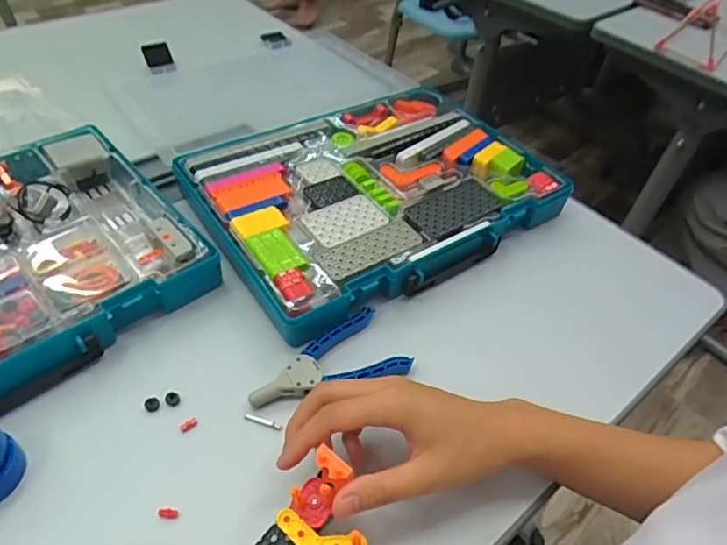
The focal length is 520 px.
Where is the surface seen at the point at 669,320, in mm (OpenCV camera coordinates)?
(317, 49, 535)

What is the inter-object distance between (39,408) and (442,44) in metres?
2.286

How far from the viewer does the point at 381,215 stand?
51.1 cm

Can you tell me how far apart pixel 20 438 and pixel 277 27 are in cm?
67.3

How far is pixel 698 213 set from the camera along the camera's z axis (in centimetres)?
115.5

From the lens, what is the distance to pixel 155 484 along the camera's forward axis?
0.358m

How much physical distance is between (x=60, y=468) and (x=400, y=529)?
0.241m

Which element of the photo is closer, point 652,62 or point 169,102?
point 169,102

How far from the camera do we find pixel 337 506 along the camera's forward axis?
0.986 ft

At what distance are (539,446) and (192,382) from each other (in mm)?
263

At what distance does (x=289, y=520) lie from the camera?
32.5 centimetres

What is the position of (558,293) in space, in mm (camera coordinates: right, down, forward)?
(207, 22, 548)

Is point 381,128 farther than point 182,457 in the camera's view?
Yes

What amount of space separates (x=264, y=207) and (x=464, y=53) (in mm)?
1774

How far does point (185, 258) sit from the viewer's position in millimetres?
456

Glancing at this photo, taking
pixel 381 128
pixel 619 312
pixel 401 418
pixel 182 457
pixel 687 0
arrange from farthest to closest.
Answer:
pixel 687 0 → pixel 381 128 → pixel 619 312 → pixel 182 457 → pixel 401 418

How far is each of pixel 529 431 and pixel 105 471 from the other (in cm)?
29.4

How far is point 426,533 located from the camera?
35.1 cm

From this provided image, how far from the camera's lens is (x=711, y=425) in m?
1.162

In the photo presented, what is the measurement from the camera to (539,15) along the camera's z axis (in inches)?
42.25

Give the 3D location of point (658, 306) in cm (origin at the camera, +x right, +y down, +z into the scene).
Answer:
(30.6, 3.5, 53.6)

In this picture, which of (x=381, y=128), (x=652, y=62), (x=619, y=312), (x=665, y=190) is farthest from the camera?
(x=665, y=190)

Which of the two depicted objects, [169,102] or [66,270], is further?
[169,102]
